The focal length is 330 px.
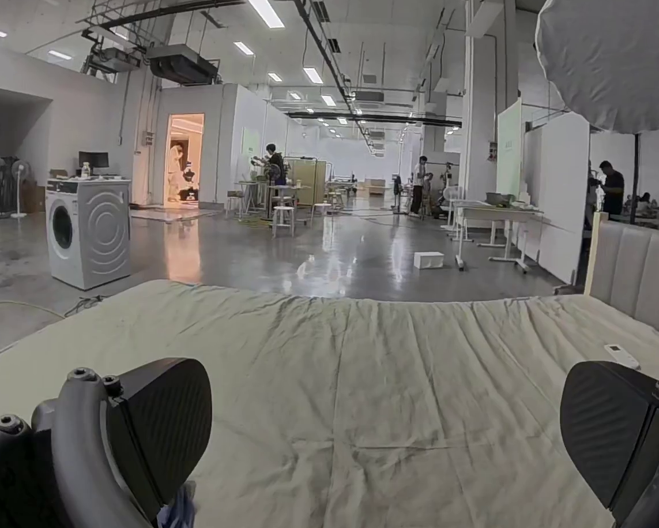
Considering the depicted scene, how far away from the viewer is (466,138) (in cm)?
560.6

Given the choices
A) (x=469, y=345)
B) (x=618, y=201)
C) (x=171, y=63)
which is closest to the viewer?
(x=469, y=345)

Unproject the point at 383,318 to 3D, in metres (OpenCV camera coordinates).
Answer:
(0.178, 0.190, 1.110)

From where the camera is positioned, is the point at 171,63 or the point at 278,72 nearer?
the point at 171,63

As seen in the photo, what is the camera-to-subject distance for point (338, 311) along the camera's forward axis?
3.831ft

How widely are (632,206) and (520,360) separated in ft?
4.256

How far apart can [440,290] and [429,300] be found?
1.009 ft

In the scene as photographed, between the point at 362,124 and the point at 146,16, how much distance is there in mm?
5461

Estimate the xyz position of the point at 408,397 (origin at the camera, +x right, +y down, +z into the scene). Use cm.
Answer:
(16.3, 30.1, 68.6)

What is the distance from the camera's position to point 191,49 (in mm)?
5658

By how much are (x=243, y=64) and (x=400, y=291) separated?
7.451 m

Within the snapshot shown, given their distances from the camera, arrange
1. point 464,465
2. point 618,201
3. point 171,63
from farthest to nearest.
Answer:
point 171,63, point 618,201, point 464,465

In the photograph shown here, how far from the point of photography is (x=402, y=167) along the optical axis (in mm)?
7585

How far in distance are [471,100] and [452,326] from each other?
596.1 cm

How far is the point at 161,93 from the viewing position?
6.878 m

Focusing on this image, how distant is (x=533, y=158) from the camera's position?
11.487 ft

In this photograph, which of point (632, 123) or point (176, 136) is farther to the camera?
point (176, 136)

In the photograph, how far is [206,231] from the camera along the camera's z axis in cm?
532.9

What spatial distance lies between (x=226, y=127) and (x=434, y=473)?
25.249ft

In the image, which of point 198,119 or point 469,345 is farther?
point 198,119

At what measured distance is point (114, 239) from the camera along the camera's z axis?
244.7 cm

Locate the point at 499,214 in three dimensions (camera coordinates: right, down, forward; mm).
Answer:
(1869, -510, 3271)

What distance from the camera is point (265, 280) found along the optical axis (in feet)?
10.316
